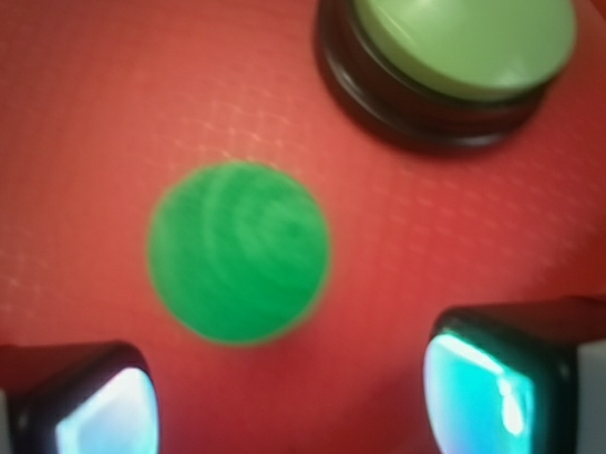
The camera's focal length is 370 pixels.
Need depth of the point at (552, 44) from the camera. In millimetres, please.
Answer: 107
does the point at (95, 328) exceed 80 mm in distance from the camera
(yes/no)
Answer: Yes.
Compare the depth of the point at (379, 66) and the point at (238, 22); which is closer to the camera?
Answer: point at (379, 66)
